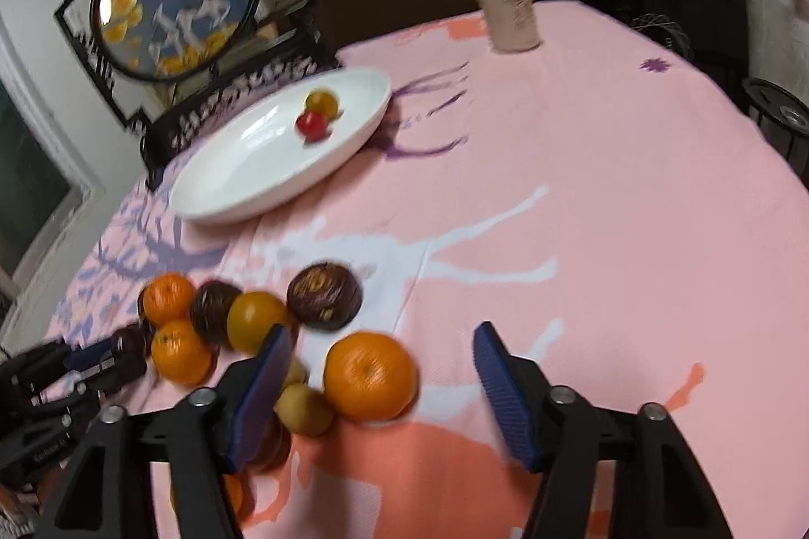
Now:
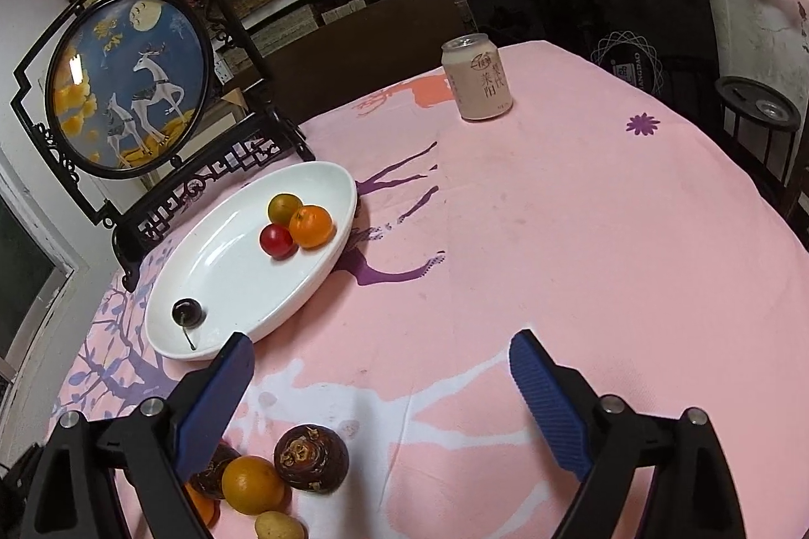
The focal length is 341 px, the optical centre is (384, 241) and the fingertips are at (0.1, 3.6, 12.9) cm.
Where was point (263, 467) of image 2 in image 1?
[273, 300]
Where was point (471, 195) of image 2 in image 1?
[494, 99]
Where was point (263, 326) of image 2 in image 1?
[289, 183]
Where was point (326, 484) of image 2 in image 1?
[337, 315]
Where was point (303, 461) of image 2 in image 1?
[317, 291]
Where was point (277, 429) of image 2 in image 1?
[293, 272]
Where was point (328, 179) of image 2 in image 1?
[364, 81]
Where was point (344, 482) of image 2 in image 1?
[356, 317]
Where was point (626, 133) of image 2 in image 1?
[639, 70]
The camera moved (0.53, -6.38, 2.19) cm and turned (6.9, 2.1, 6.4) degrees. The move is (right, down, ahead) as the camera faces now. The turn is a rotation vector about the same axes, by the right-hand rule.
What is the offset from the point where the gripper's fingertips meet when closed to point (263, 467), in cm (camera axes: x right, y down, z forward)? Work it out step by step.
In image 1: (273, 300)
Lens distortion: too large to triangulate
Depth by eye ≈ 14.3 cm
Right of the camera ≈ -6.4 cm
Down from the camera ≈ 12.0 cm
Offset = (right, down, depth) − fingertips = (-6.4, 12.0, 14.3) − (0.1, 3.6, 12.9) = (-6.5, 8.4, 1.4) cm
Between the fingers? no
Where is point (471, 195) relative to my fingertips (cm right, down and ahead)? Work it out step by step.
In image 1: (494, 99)
Lens distortion: too large to triangulate
Depth by eye ≈ 26.6 cm
Right of the camera ≈ 7.0 cm
Down from the camera ≈ -3.7 cm
Offset = (right, down, depth) − fingertips = (7.0, -3.7, 26.6) − (0.1, 3.6, 12.9) = (6.9, -7.3, 13.7) cm
Between the fingers? no
